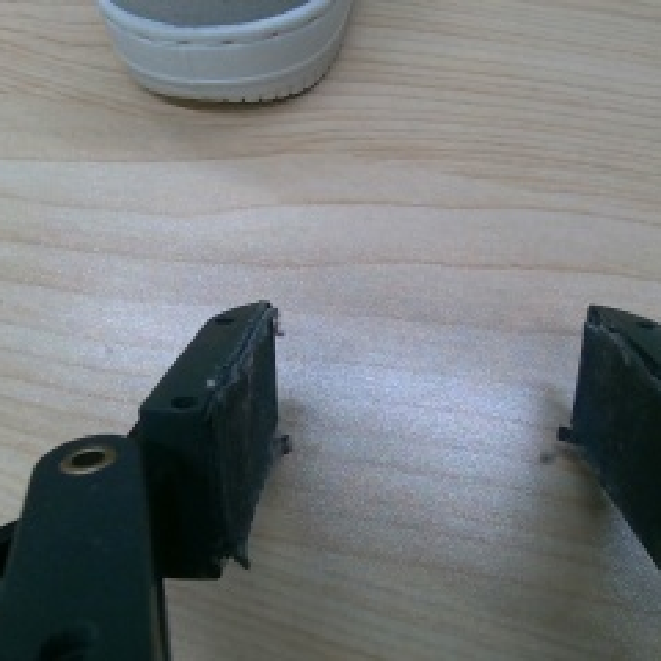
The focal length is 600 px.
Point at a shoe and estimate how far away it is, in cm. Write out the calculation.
Position in the image: (235, 50)
Edge pixels: (117, 50), (337, 50)
Size in pixels = 337 - 117 = 220 px
True size ≈ 5.1 cm
Depth = focal length * true size / size in pixels = 600 * 5.1 / 220 = 13.9 cm
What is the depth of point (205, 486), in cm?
6.7
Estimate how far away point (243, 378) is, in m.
0.077
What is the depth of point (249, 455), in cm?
7.9
